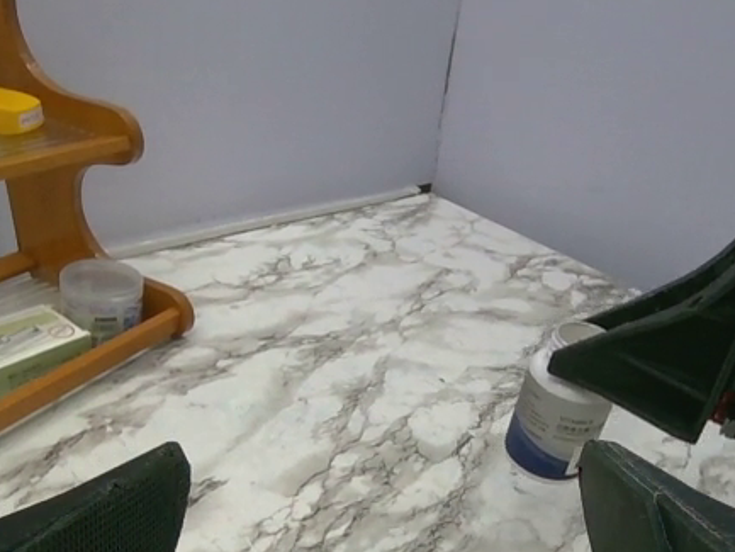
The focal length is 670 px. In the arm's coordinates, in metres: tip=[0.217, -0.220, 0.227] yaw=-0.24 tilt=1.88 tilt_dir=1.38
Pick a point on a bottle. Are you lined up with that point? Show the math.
Bottle: at (559, 415)
Going straight down, the gripper lands: below the picture
Gap right in the picture ≈ 0.097 m
Gap up in the picture ≈ 0.167 m
Picture right, in the arm's axes = (cos(yaw), sin(yaw)) = (cos(-0.24), sin(-0.24)) = (0.971, -0.238)
Picture up, in the arm's axes = (-sin(yaw), cos(yaw)) = (0.238, 0.971)
Move = gap right × picture right + gap up × picture up = 0.097 × (0.971, -0.238) + 0.167 × (0.238, 0.971) = (0.134, 0.139) m
Target = tip + move = (0.217, -0.220) + (0.134, 0.139) = (0.351, -0.081) m
Distance to move = √(0.134² + 0.139²) = 0.193 m
Lined up (within 0.02 m)? 0.193 ≥ 0.02, so no
